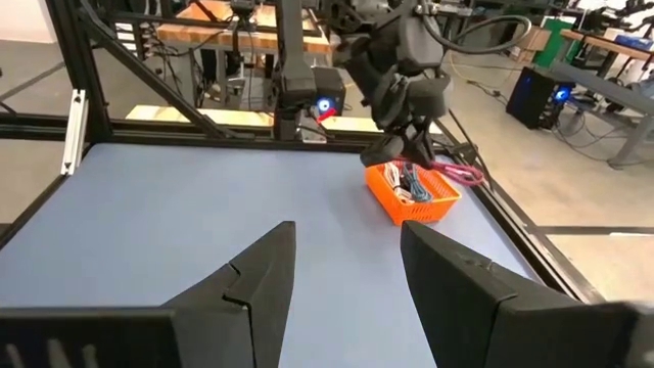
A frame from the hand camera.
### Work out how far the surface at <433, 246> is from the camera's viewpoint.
~8.4 cm.

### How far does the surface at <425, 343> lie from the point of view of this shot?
~37.2 cm.

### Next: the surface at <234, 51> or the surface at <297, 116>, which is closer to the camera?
The surface at <297, 116>.

